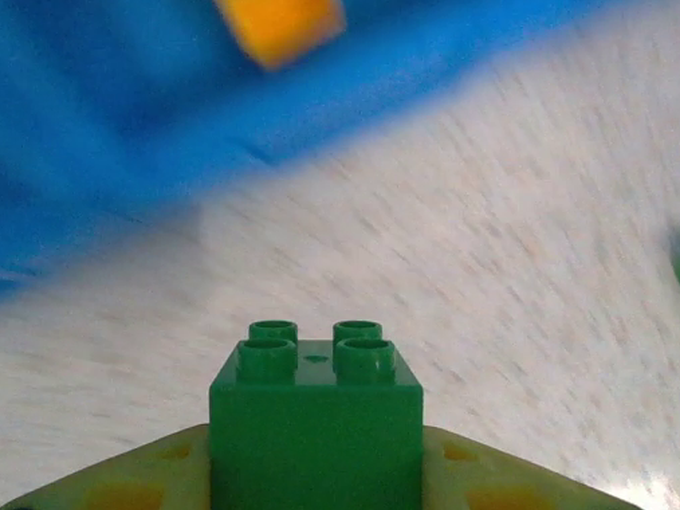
camera to the spot at pixel (463, 389) distance pls
(Unit: meters)
Answer:
0.193 m.
Say whether the spot at pixel (184, 477) sits closer to the lens than the spot at pixel (454, 48) does. Write 1 for yes and 0 for no.
Answer:
1
What's the depth of the spot at pixel (10, 220) in this frame? (Unit: meters)
Answer:
0.139 m.
